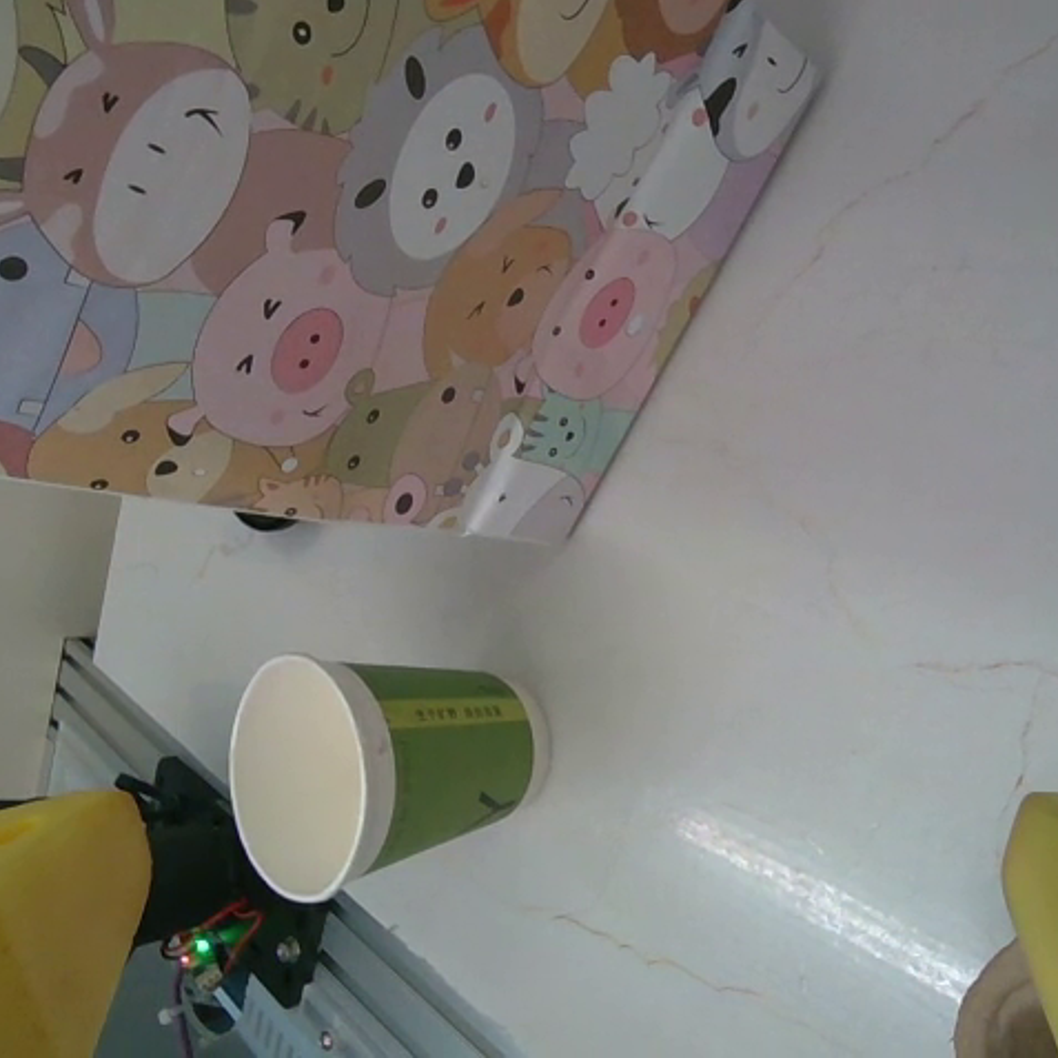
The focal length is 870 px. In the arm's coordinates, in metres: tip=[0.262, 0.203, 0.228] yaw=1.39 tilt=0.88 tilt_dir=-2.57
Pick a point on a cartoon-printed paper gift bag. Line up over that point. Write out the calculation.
Cartoon-printed paper gift bag: pixel (369, 258)
Going straight down, the gripper lands at: (1038, 713)
Gap right in the picture ≈ -0.124 m
Gap up in the picture ≈ 0.124 m
Picture right, in the arm's axes = (cos(yaw), sin(yaw)) = (cos(1.39), sin(1.39)) = (0.180, 0.984)
Picture up, in the arm's axes = (-sin(yaw), cos(yaw)) = (-0.984, 0.180)
Move = gap right × picture right + gap up × picture up = -0.124 × (0.180, 0.984) + 0.124 × (-0.984, 0.180) = (-0.144, -0.100) m
Target = tip + move = (0.262, 0.203) + (-0.144, -0.100) = (0.118, 0.103) m
Length of the move = √((-0.144)² + (-0.100)²) = 0.175 m
Lined up before the move (within 0.02 m)? 0.175 ≥ 0.02, so no
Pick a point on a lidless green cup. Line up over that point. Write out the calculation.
Lidless green cup: pixel (362, 768)
Going straight down, the gripper lands at: (1038, 713)
Gap right in the picture ≈ -0.181 m
Gap up in the picture ≈ -0.022 m
Picture right, in the arm's axes = (cos(yaw), sin(yaw)) = (cos(1.39), sin(1.39)) = (0.180, 0.984)
Picture up, in the arm's axes = (-sin(yaw), cos(yaw)) = (-0.984, 0.180)
Move = gap right × picture right + gap up × picture up = -0.181 × (0.180, 0.984) + (-0.022) × (-0.984, 0.180) = (-0.011, -0.182) m
Target = tip + move = (0.262, 0.203) + (-0.011, -0.182) = (0.251, 0.021) m
Length of the move = √((-0.011)² + (-0.182)²) = 0.182 m
Lined up before the move (within 0.02 m)? 0.182 ≥ 0.02, so no
